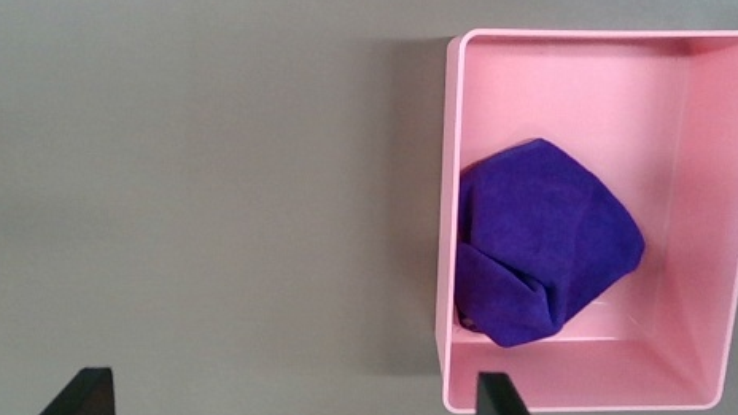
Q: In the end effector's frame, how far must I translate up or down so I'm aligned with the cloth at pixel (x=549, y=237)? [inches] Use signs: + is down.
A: 2.1
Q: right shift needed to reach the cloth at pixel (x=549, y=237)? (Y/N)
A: Y.
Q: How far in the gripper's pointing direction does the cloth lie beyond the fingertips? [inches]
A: 15.2
